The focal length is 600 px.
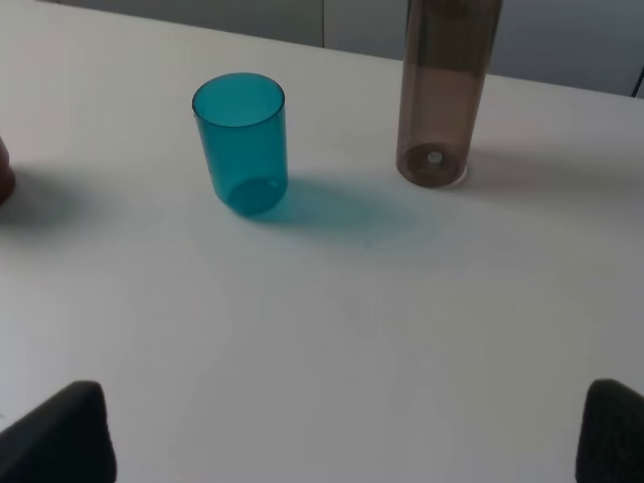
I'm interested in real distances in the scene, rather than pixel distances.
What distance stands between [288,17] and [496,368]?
591 millimetres

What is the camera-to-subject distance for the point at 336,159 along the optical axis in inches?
21.89

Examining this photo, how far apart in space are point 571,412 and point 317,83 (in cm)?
40.3

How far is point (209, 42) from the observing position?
0.680 m

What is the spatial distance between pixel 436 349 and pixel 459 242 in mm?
107

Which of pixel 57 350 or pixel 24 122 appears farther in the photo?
pixel 24 122

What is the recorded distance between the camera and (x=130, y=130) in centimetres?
58.3

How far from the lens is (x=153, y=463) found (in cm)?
37.0

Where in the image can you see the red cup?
(5,171)

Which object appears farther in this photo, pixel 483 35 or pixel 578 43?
pixel 578 43

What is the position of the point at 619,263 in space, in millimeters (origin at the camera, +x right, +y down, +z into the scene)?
(231, 13, 472)

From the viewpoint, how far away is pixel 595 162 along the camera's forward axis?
550 mm

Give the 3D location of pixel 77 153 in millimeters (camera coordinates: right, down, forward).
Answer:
(-222, -85, 562)

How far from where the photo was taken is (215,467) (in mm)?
368

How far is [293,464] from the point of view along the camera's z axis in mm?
367

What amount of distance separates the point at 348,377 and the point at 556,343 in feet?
0.483

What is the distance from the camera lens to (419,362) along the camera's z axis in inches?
16.24

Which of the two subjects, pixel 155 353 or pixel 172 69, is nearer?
pixel 155 353
